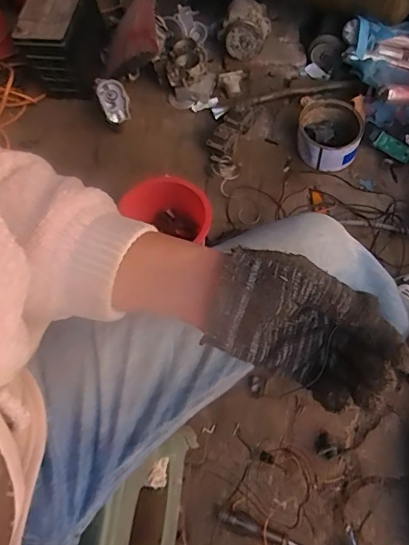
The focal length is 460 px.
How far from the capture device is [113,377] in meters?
0.450

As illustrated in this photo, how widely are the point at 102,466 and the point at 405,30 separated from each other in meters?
1.204

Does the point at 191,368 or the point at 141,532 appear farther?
the point at 141,532

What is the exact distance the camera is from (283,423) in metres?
0.834

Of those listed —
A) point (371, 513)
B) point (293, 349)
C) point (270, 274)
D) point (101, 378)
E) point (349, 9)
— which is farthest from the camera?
point (349, 9)

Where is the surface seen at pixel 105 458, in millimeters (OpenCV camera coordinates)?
(-83, 164, 450)

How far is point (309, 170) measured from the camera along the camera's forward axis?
1.058m

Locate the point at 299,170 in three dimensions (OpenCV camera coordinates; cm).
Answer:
(23.4, -25.1, 106.3)

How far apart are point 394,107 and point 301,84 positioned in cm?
26.0

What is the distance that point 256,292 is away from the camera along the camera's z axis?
302 millimetres

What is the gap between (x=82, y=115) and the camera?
1.231 m

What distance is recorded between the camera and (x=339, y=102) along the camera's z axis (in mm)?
1014

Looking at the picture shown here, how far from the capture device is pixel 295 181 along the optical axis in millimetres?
1046

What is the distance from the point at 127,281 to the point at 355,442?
2.092 feet

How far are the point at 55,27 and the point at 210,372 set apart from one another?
3.116ft

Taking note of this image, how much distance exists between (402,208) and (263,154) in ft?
1.184

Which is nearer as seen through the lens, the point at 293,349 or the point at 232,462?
the point at 293,349

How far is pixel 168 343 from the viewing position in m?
0.458

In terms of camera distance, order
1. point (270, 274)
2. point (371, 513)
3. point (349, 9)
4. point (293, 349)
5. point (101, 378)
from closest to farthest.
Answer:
point (270, 274) → point (293, 349) → point (101, 378) → point (371, 513) → point (349, 9)

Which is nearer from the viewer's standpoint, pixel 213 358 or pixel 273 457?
pixel 213 358

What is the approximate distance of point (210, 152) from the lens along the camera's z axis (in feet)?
3.557

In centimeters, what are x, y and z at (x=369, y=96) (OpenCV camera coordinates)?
(41.0, -44.1, 104.7)

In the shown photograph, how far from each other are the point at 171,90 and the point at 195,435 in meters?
0.821
